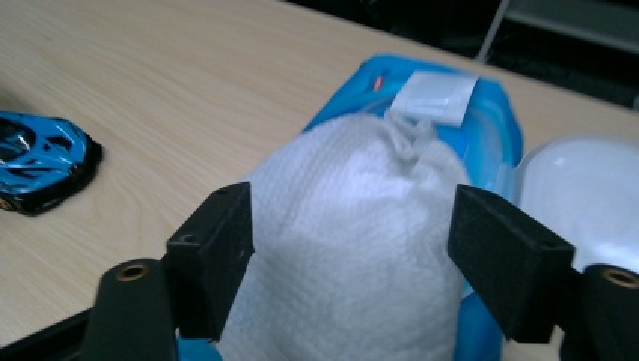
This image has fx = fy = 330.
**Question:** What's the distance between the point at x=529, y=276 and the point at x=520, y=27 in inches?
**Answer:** Roughly 86.1in in a straight line.

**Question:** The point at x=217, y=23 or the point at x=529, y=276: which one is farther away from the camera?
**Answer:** My answer is the point at x=217, y=23.

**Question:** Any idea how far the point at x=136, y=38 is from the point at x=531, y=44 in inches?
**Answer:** 84.4in or so.

